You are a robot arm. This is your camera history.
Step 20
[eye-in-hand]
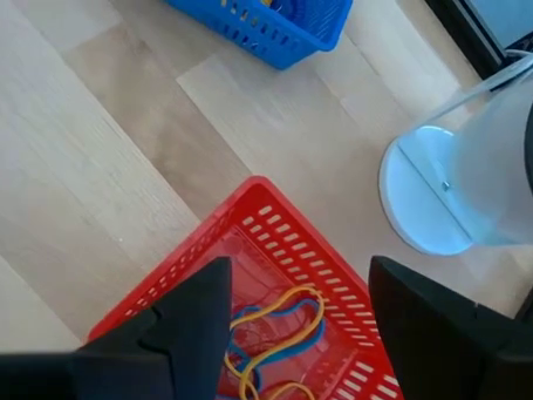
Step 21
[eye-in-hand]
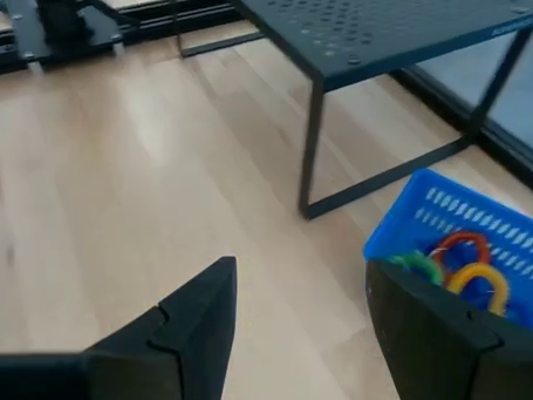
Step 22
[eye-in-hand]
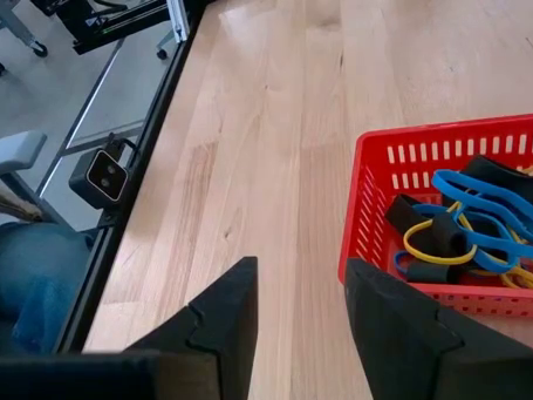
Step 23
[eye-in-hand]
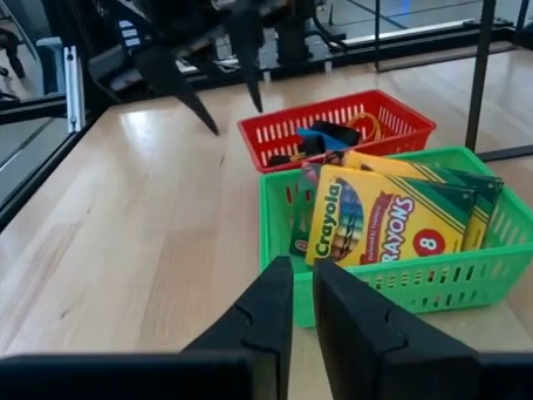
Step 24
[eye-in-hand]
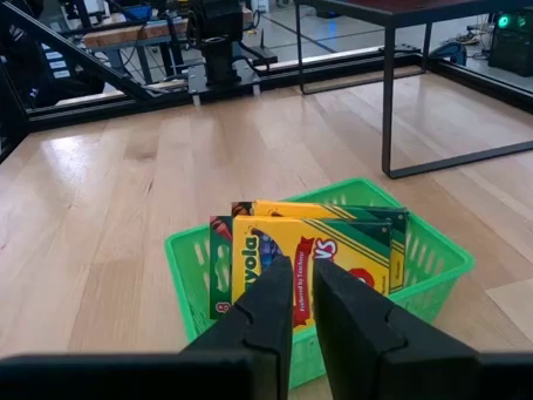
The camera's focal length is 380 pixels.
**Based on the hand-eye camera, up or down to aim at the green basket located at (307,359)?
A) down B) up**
A)

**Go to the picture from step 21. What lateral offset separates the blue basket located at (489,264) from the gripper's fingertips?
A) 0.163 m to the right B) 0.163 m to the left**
A)

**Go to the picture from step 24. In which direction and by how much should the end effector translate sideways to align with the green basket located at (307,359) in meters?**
0.009 m to the right

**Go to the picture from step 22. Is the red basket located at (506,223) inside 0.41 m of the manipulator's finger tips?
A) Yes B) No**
A)

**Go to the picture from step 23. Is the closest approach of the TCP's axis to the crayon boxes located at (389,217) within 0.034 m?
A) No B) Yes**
A)

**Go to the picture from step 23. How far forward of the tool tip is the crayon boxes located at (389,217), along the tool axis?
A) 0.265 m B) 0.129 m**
B)

